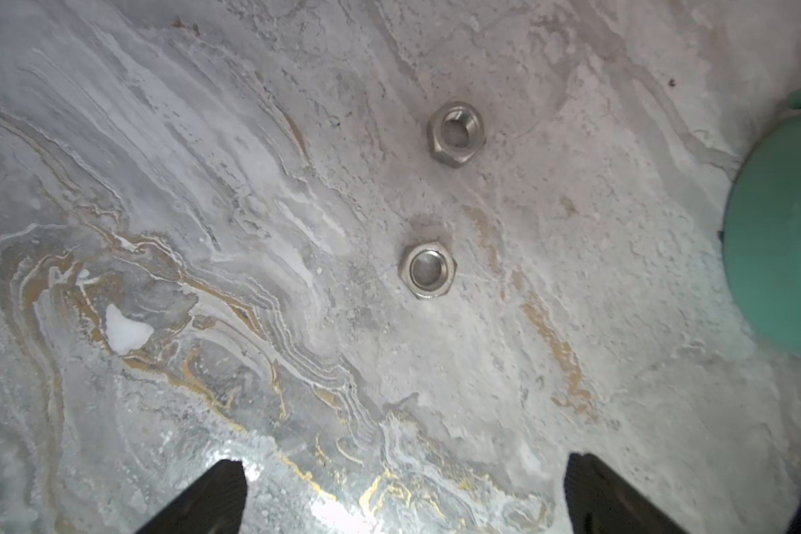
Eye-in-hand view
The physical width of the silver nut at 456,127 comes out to 2.7 centimeters.
